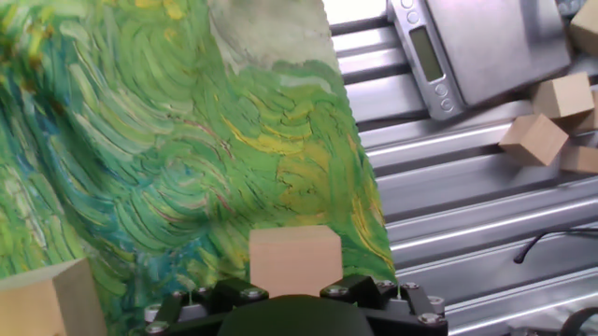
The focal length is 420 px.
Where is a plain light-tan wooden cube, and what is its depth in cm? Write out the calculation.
Position in the image: (295, 257)
Edge pixels: (250, 262), (341, 260)
Size in the image = sqrt((341 - 250)^2 + (262 - 260)^2) = 91 px
Physical size: about 5.9 cm
Distance from the camera = focal length * physical size / size in the image = 420 * 5.9 / 91 = 27.2 cm
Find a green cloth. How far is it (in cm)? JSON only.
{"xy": [179, 139], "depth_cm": 31.8}
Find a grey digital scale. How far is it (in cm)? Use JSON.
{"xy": [484, 46], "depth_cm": 32.4}
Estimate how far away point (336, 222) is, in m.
0.332
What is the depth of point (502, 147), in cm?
34.5
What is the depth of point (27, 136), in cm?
30.3
